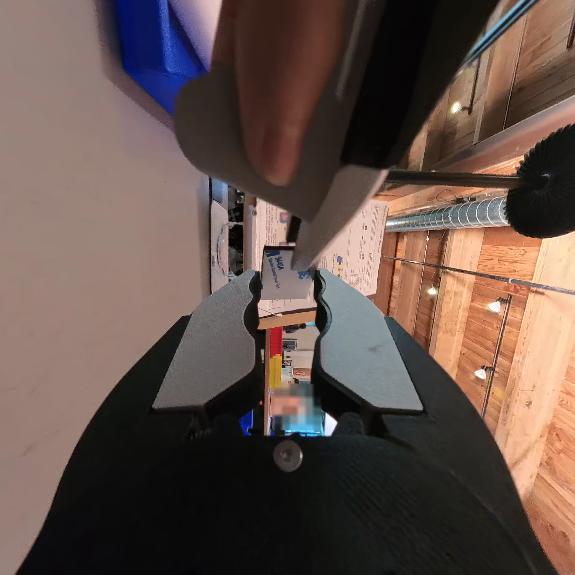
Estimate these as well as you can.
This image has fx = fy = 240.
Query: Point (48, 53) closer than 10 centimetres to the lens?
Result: No.
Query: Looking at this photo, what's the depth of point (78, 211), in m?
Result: 0.196 metres.
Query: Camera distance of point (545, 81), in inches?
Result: 98.2 inches.
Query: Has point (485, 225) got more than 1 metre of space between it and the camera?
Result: Yes.
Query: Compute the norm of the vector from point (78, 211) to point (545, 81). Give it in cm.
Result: 419.7 centimetres.
